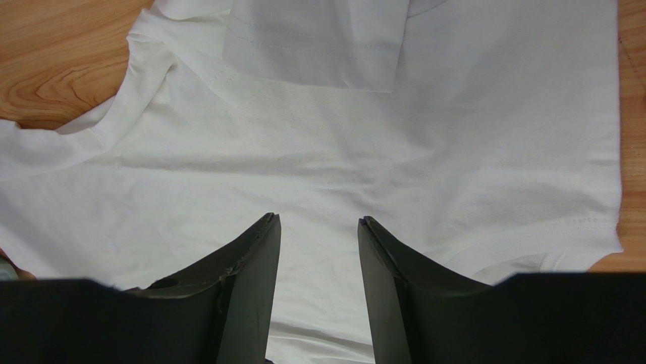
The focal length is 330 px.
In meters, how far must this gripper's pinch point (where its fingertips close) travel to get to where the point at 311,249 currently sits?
0.127

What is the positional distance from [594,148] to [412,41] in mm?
105

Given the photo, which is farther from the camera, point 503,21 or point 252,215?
point 252,215

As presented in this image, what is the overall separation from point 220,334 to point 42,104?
289mm

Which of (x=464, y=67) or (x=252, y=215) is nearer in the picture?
(x=464, y=67)

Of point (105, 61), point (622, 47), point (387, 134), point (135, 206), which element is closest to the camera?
point (622, 47)

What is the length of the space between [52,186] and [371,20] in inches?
13.83

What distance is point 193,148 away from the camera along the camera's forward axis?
23.6cm

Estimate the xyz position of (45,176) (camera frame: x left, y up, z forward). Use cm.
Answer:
(27.1, 0.4, 31.9)

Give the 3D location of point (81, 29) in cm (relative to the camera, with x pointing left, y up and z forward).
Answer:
(14.8, 9.4, 20.1)

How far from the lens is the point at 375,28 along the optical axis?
0.153 m

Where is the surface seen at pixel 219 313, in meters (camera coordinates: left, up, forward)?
(0.020, -0.027, 0.066)

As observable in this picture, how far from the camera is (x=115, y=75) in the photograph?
216mm

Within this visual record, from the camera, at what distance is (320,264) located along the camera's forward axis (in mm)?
279

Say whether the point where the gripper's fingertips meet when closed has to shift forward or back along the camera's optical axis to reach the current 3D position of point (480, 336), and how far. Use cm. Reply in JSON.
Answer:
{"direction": "back", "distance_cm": 10.7}

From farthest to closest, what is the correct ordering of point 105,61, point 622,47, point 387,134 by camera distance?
point 105,61 → point 387,134 → point 622,47

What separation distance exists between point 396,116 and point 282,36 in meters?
0.074

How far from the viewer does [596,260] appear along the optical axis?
199 millimetres

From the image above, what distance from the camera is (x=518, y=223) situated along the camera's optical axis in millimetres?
198

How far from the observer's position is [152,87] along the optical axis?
203 mm

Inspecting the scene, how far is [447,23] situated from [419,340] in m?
0.136

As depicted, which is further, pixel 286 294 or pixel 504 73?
pixel 286 294

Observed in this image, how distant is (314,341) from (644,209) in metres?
0.316

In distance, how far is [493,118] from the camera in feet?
0.535

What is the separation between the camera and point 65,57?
8.59 inches

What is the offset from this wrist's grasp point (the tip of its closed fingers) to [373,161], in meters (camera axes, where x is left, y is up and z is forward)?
(-0.034, 0.029, 0.050)

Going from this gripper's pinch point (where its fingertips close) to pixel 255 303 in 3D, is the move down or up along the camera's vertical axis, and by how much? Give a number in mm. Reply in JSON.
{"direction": "down", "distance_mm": 20}
